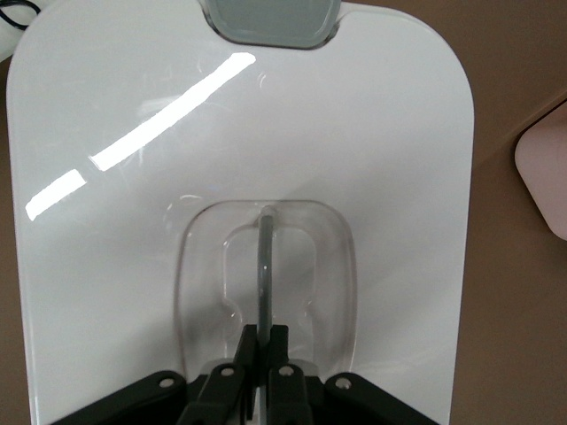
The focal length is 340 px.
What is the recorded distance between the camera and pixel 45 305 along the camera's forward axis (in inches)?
6.35

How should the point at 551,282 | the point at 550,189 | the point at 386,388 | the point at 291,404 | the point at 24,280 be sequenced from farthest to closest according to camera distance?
the point at 551,282 > the point at 550,189 > the point at 386,388 > the point at 24,280 > the point at 291,404

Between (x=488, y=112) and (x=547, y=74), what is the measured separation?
0.099m

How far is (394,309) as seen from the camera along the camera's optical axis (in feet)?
0.639

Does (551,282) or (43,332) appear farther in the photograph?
(551,282)

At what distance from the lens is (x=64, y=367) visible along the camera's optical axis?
6.57 inches

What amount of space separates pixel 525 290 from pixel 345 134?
0.527 meters

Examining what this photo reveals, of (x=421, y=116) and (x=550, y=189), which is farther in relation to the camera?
(x=550, y=189)

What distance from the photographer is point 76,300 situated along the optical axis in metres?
0.166

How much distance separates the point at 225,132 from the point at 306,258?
8.0 cm

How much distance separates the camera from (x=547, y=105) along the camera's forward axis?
1.608 ft

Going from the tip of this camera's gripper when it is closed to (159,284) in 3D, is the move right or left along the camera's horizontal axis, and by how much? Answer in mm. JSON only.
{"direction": "left", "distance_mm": 55}

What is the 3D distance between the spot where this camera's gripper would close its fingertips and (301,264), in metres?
0.049

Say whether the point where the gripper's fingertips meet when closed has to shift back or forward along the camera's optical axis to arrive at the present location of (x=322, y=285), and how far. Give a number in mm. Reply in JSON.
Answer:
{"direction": "forward", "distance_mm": 29}

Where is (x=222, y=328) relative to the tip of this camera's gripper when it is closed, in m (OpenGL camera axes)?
(-0.024, 0.001, -0.023)

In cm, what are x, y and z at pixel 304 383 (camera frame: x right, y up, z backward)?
(0.6, -5.5, -11.2)

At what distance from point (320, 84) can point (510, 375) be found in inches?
24.49

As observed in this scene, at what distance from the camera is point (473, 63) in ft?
1.533

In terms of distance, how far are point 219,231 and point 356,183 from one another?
0.077 meters

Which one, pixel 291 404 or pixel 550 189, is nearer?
pixel 291 404

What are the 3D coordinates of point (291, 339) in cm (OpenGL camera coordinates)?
(0.3, -6.9, -19.2)

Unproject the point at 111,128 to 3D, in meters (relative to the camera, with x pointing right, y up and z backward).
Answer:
(-0.082, 0.041, -0.160)

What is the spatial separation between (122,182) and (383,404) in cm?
14.4

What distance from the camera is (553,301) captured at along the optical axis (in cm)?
54.8

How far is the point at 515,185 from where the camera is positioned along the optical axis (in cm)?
50.5

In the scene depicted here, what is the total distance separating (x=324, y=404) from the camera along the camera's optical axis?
0.107m

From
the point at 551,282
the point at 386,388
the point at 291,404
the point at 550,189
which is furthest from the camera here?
the point at 551,282
